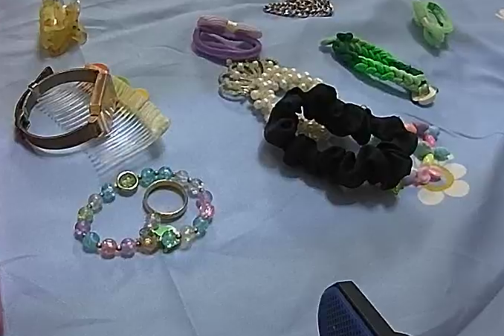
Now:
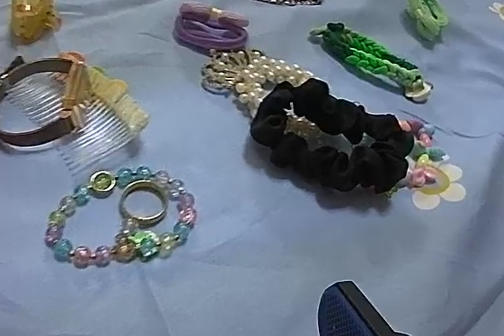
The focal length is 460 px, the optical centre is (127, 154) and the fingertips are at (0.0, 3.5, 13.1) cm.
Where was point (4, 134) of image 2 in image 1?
[35, 138]
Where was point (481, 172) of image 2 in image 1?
[484, 170]
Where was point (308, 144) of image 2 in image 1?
[318, 145]
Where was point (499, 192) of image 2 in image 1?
[502, 190]
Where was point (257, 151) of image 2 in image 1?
[271, 152]
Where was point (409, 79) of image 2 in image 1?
[414, 84]
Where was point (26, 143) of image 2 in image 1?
[55, 147]
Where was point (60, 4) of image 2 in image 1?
[85, 18]
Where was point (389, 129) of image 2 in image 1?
[394, 130]
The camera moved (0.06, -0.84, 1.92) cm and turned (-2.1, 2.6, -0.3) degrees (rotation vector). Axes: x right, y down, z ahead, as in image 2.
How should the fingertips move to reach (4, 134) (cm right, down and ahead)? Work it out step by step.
Same point in image 1: (35, 138)
Lens distortion: small
Without the rotation = (35, 138) rotated by (2.1, -2.6, 0.3) degrees = (13, 120)
Shift in y = 120 − 134 = -14 px
Pixels from centre = 120 − 154 = -34 px
Depth = (focal length × move down − pixels from centre × move ahead) ÷ shift = (460 × (-0.84) − (-34) × 1.92) ÷ (-14) = (-386.4 − (-65.28)) ÷ (-14) = -321.12 ÷ (-14) = 22.9 cm
Right of the camera ≈ -6.3 cm
Down from the camera ≈ -1.0 cm
Offset = (right, down, depth) − fingertips = (-6.3, -1.0, 22.9) − (0.0, 3.5, 13.1) = (-6.3, -4.5, 9.8) cm
Would the fingertips close on that exact spot? no
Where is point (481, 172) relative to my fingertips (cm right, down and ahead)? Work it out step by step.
Same point in image 1: (484, 170)
Lens distortion: too large to triangulate
Depth ≈ 22.1 cm
Right of the camera ≈ 21.7 cm
Down from the camera ≈ 1.2 cm
Offset = (right, down, depth) − fingertips = (21.7, 1.2, 22.1) − (0.0, 3.5, 13.1) = (21.7, -2.3, 9.0) cm
Would the fingertips close on that exact spot? no
